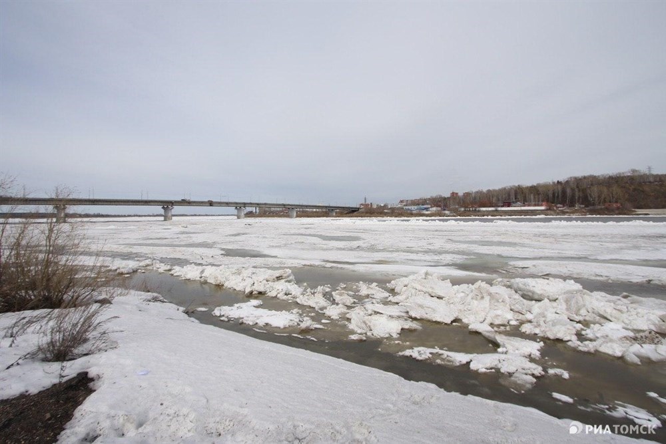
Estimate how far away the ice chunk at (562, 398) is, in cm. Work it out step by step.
Opposite edges: (551, 395), (573, 401)
Actual span ≈ 31.0 cm
Span in the image = √((573 − 551)² + (401 − 395)²) = 23 px
Focal length ≈ 290 px
Depth = focal length × actual span ÷ span in the image = 290 × 31.0 ÷ 23 = 390.9 cm
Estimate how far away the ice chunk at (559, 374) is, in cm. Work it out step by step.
Opposite edges: (547, 370), (569, 375)
Actual span ≈ 35.9 cm
Span in the image = √((569 − 547)² + (375 − 370)²) = 23 px
Depth = focal length × actual span ÷ span in the image = 290 × 35.9 ÷ 23 = 452.7 cm
